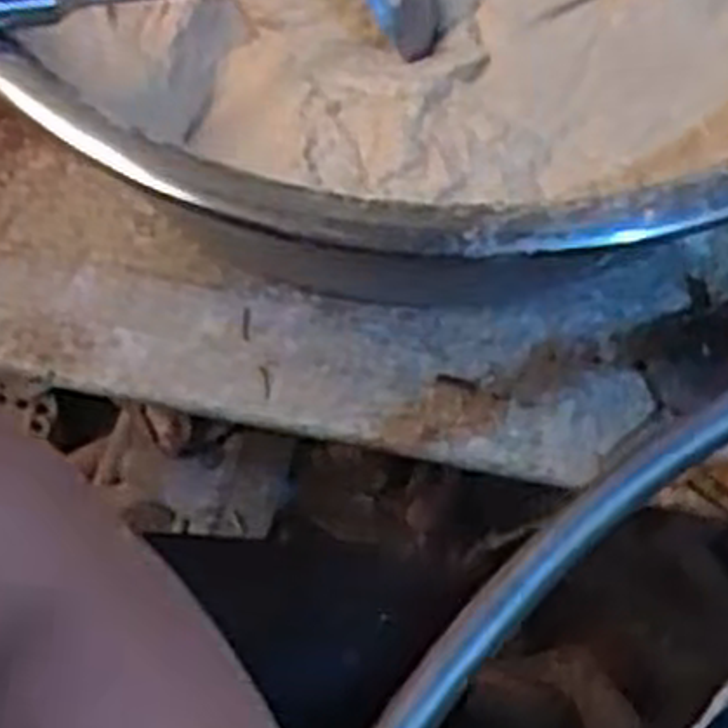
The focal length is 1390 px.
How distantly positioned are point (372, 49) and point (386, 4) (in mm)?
31

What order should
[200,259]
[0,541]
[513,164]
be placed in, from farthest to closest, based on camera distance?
[200,259] > [513,164] > [0,541]

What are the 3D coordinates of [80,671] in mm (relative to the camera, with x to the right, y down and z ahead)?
(-71, 76, 343)

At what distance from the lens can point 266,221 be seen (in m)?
0.629

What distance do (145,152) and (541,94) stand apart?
0.261 meters

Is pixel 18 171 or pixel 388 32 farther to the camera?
pixel 18 171

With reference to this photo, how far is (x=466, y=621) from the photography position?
50.1 cm

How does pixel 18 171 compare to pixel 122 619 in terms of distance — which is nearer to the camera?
pixel 122 619

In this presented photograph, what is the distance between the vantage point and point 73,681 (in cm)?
34.3

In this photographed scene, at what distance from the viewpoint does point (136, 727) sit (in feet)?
1.141

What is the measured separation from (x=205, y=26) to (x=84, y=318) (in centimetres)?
18.2

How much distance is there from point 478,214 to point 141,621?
0.332 m

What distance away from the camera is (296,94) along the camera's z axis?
2.528ft

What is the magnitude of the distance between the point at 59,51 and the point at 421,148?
0.212 m

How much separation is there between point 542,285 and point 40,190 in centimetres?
31.3

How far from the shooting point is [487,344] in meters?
0.795

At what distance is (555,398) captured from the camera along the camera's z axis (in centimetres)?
77.8

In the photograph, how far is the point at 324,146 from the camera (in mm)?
736

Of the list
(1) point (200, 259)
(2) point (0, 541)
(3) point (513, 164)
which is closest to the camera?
(2) point (0, 541)

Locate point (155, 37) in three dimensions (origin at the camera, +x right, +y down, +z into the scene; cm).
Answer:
(-11.6, -18.1, 76.7)

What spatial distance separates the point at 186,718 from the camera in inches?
13.80

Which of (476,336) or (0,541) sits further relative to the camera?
(476,336)

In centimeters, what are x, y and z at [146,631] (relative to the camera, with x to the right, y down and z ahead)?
(-5.4, 6.7, 34.5)
